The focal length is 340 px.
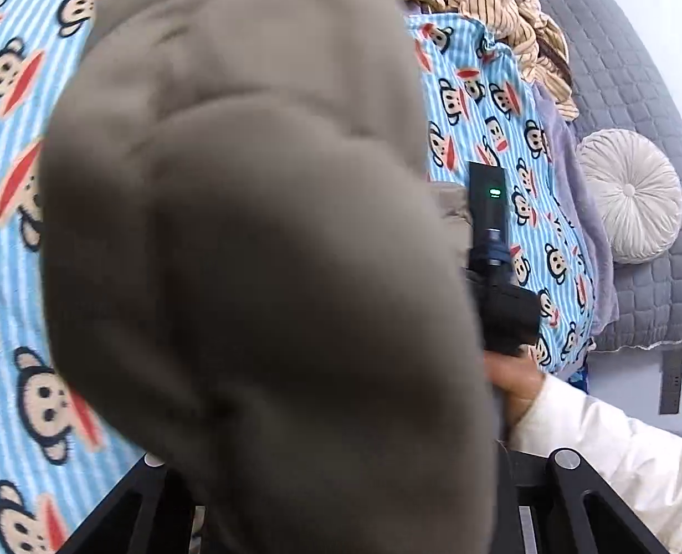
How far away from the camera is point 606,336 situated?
81.1 cm

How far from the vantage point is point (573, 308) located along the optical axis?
22.74 inches

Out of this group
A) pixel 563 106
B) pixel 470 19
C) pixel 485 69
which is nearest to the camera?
pixel 470 19

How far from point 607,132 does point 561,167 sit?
0.254 m

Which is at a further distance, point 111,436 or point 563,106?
point 563,106

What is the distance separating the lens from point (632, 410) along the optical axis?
0.850 meters

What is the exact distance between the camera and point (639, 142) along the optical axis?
610 mm

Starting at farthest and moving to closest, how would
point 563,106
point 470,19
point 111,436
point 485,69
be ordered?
1. point 563,106
2. point 485,69
3. point 470,19
4. point 111,436

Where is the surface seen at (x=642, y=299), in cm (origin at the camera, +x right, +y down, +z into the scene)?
(88.7, 6.3, 71.4)

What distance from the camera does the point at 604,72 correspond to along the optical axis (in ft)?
2.413

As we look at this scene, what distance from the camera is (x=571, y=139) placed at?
65.5 cm

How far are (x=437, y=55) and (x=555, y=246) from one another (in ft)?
1.421

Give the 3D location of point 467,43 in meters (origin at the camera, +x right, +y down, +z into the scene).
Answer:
(0.233, -0.450, 0.510)

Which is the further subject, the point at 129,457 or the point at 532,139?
the point at 532,139

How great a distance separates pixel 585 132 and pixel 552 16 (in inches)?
20.27

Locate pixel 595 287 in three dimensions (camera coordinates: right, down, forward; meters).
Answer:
(0.632, 0.024, 0.680)

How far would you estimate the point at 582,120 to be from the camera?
80.4cm

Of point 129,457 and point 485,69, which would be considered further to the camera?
point 485,69

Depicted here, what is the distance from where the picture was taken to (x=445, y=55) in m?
0.535

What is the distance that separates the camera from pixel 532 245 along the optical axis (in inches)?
22.25

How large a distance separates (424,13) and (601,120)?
0.703 meters

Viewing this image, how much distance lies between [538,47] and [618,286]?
2.339ft

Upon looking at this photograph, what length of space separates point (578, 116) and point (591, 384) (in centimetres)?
98.3
